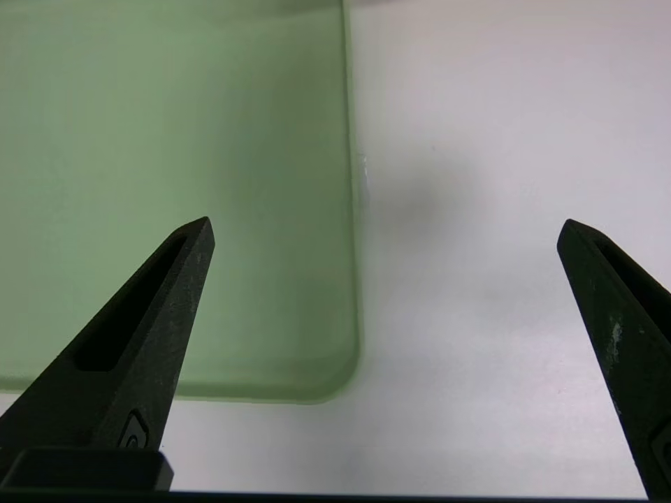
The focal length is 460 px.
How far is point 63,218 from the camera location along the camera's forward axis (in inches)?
12.11

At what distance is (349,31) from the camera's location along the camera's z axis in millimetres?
263

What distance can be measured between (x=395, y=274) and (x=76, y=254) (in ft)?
0.699

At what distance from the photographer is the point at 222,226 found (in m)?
0.281

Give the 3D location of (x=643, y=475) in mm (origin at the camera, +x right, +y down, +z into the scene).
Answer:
(56, 41, 80)

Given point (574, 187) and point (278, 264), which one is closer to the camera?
point (574, 187)

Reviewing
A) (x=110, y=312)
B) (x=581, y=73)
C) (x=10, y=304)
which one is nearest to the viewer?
(x=110, y=312)

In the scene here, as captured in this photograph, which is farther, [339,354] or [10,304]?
[10,304]

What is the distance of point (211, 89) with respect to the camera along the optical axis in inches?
11.10

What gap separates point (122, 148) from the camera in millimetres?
297

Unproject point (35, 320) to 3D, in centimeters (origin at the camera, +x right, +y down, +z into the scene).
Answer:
(-20.6, 4.7, 31.4)

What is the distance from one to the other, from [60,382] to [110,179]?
260 mm

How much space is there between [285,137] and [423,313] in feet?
0.429

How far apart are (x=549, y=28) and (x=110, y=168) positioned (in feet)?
0.903

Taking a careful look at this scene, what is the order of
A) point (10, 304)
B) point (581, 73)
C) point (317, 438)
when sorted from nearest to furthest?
point (581, 73)
point (317, 438)
point (10, 304)

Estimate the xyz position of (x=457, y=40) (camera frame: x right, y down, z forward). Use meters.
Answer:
(0.068, -0.117, 0.249)

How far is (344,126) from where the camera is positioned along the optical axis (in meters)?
0.263

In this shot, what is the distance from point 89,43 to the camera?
302 millimetres

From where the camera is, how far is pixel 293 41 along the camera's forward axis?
27.0 cm

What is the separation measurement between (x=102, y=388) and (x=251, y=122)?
229 mm

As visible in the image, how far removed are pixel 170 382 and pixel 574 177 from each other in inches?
8.82

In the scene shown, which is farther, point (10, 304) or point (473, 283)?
point (10, 304)

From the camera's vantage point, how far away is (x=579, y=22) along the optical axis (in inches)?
9.23
